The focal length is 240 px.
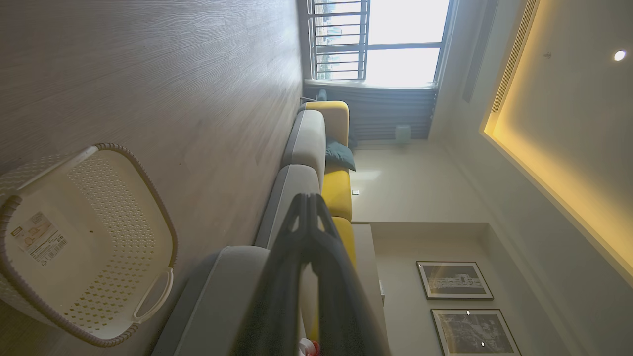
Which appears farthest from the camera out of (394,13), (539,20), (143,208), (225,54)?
(394,13)

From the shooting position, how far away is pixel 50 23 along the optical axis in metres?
0.39

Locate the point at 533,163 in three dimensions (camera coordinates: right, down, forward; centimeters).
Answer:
(234.1, -6.9, 247.2)

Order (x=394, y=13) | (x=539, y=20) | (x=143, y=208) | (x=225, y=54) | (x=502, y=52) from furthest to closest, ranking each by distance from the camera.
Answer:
1. (x=394, y=13)
2. (x=502, y=52)
3. (x=539, y=20)
4. (x=225, y=54)
5. (x=143, y=208)

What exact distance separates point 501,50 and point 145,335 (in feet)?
12.95

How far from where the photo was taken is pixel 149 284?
456 millimetres

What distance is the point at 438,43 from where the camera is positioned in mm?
3463

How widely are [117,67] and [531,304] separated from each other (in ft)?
9.79

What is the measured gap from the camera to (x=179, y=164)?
0.75 metres

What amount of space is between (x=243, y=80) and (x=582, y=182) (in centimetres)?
287.6

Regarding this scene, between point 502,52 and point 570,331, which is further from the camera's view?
point 502,52

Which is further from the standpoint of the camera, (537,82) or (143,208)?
(537,82)

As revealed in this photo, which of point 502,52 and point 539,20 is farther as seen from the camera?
point 502,52

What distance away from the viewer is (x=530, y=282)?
196.5 centimetres

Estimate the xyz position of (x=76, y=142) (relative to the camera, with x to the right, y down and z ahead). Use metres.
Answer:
(-0.454, -0.053, 0.445)

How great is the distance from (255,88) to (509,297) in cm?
266.0

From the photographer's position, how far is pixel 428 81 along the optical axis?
138.71 inches

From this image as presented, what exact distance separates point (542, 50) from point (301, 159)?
111.07 inches

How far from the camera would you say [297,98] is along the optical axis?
2.91m

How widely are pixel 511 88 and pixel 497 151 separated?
0.82 meters

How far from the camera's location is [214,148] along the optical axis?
0.96 m

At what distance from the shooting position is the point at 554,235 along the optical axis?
200.5cm

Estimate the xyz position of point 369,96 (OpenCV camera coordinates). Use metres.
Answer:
(0.797, -1.053, 3.420)
